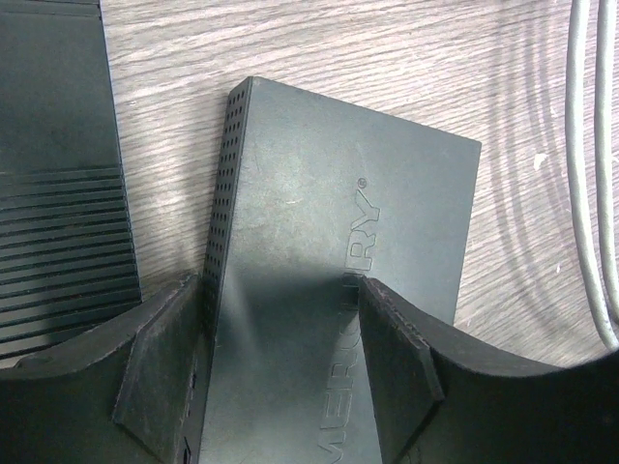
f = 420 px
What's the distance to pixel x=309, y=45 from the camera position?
The camera is 16cm from pixel x=309, y=45.
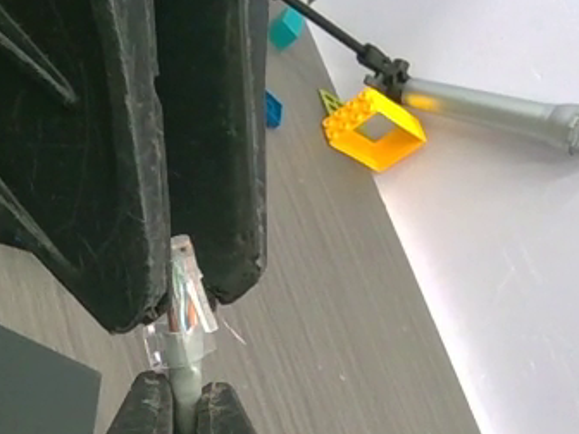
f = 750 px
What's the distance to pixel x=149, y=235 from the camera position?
The camera is 11cm from pixel x=149, y=235.
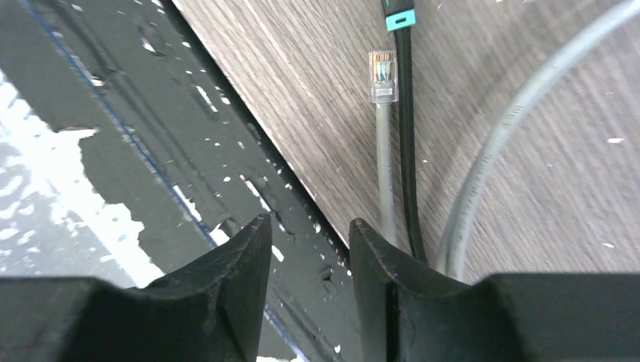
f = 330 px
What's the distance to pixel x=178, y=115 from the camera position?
The camera is 17cm from pixel x=178, y=115.
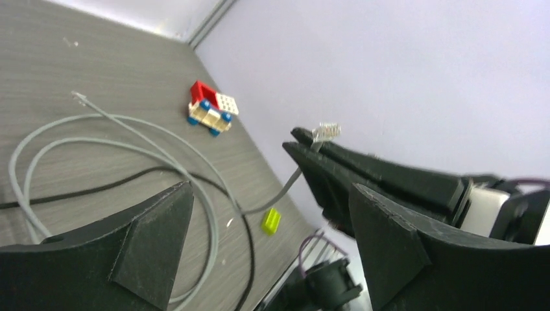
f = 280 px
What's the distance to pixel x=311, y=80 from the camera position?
The camera is 78cm from pixel x=311, y=80.
